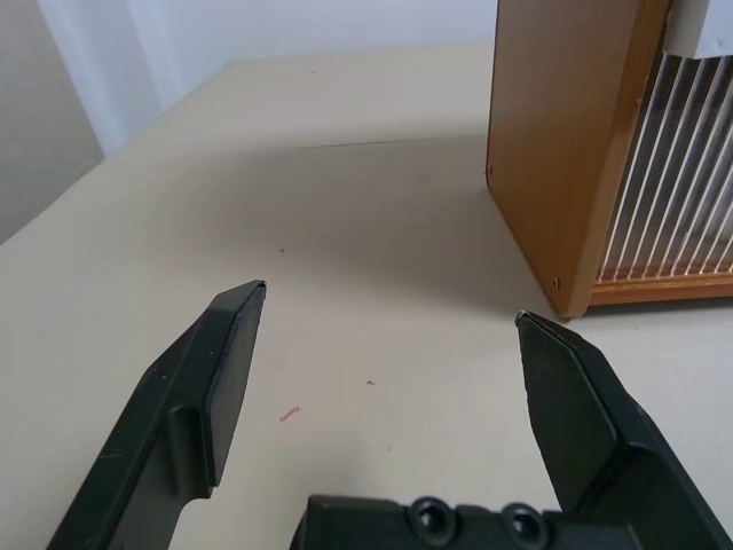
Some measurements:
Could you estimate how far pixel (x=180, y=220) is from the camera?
It's about 0.318m away.
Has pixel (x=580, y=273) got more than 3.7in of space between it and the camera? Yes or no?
yes
